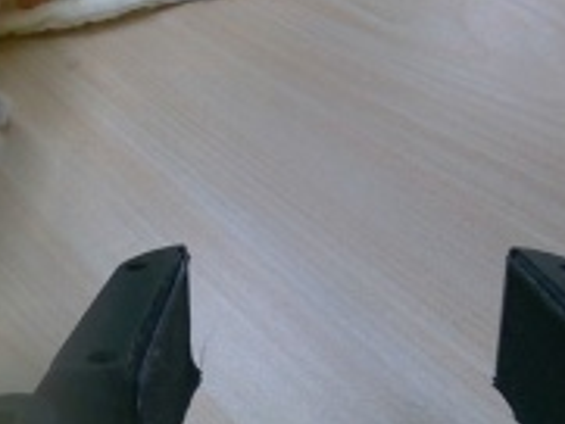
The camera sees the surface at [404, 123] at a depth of 19.1cm.
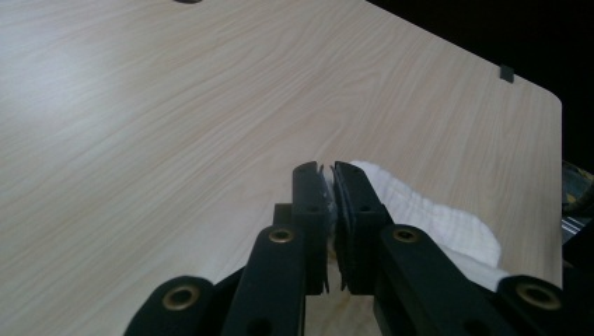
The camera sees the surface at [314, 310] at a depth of 19.9cm.
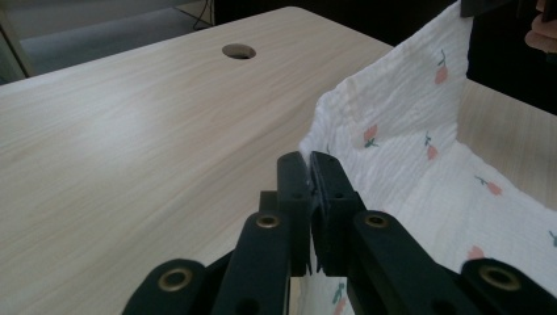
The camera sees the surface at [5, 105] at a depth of 27.0cm.
